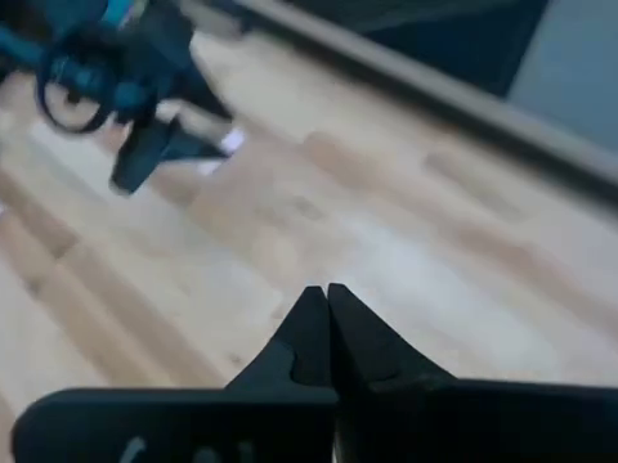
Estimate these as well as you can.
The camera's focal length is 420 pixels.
> Say the depth of the spot at pixel column 480, row 274. Answer in millimetres. No need to be exact.
378 millimetres
> Which of these two is further from the camera: the spot at pixel column 247, row 304, the spot at pixel column 225, row 27?
the spot at pixel column 225, row 27
> If you measured from the camera, how much farther would the spot at pixel column 48, row 210 be than the spot at pixel column 101, row 331 in millimetres? No need to be exact.
65 millimetres
> From where this photo was taken, how far away is the spot at pixel column 52, row 356 in millimetres? No need to be exact.
416 millimetres
> From the camera, how far is the spot at pixel column 392, row 80 in millimetres? No need to be exact.
451 millimetres
